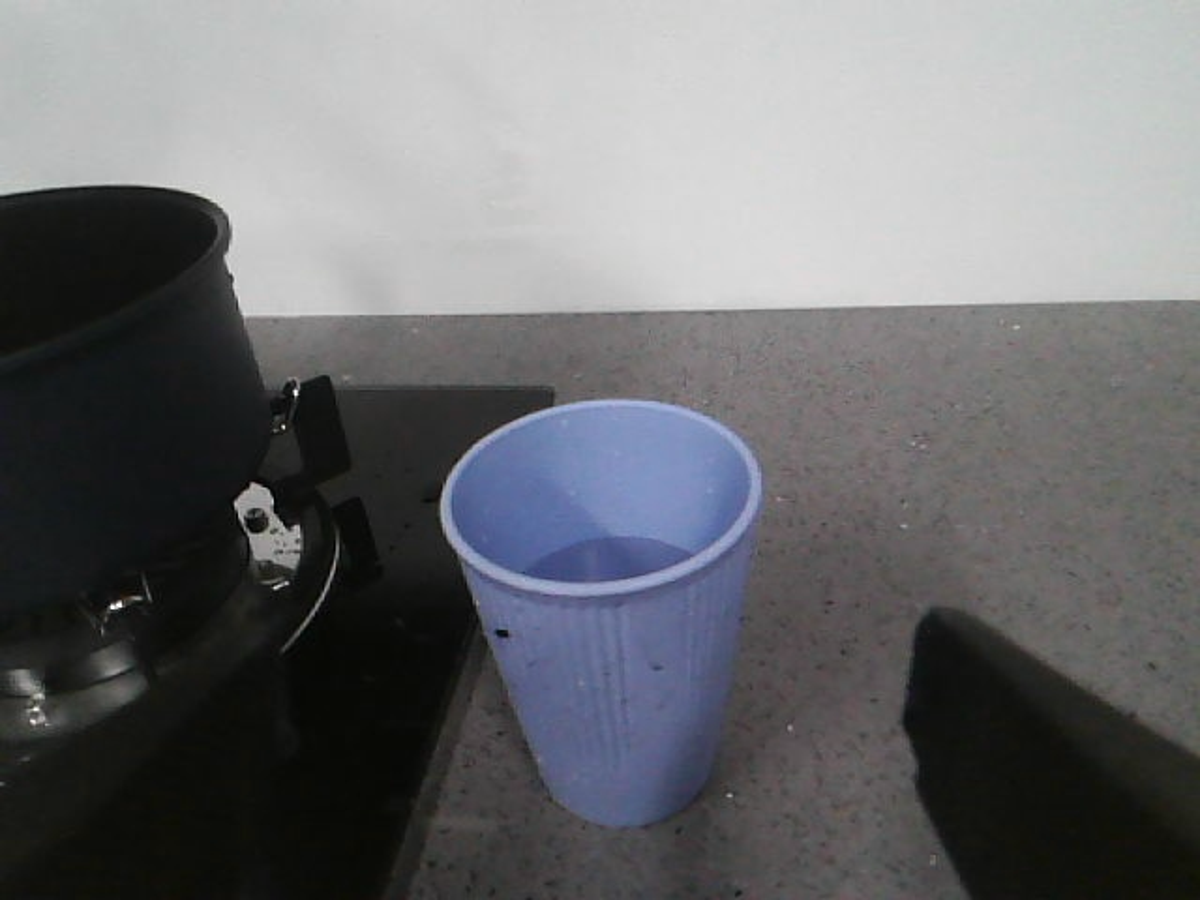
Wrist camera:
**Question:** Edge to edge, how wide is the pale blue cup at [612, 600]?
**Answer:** Approx. 7.3 centimeters.

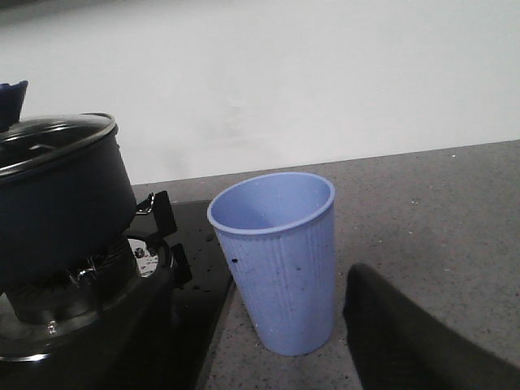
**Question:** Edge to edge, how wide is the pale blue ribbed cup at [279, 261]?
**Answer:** Approx. 6.8 centimeters.

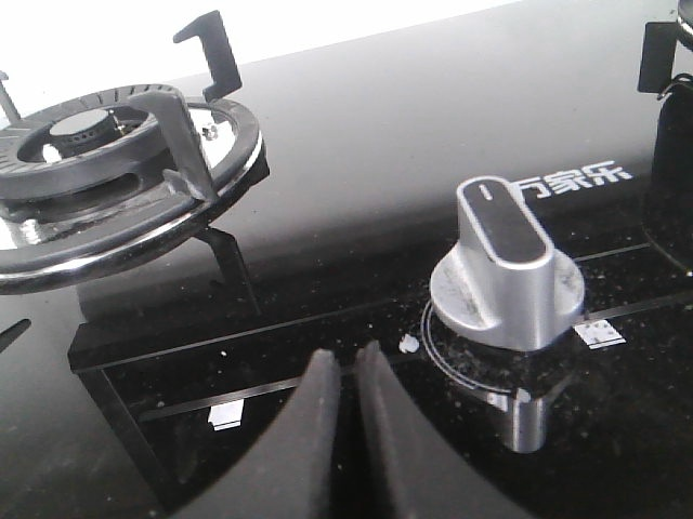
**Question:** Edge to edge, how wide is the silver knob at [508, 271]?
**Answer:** Approx. 3.9 centimeters.

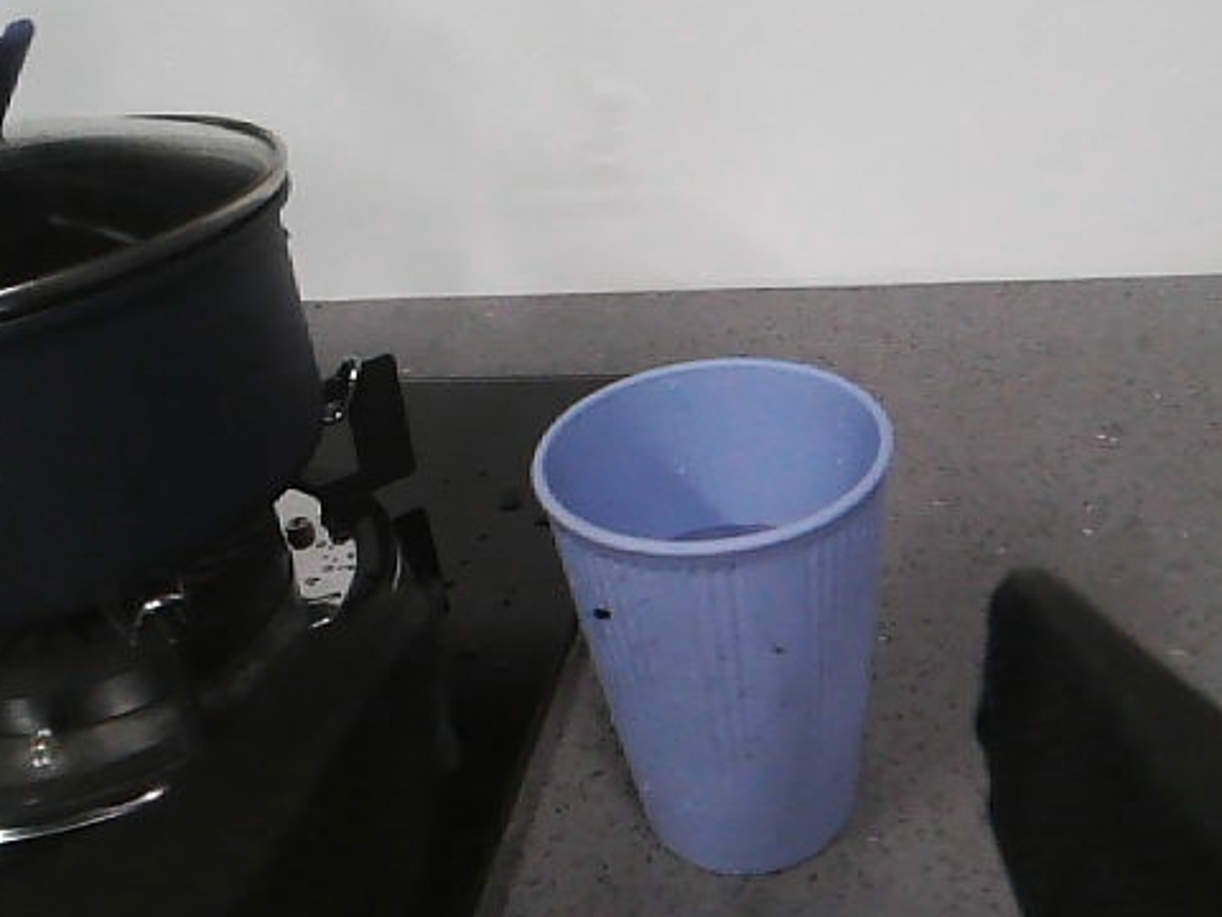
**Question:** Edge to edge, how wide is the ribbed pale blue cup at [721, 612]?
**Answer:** Approx. 7.0 centimeters.

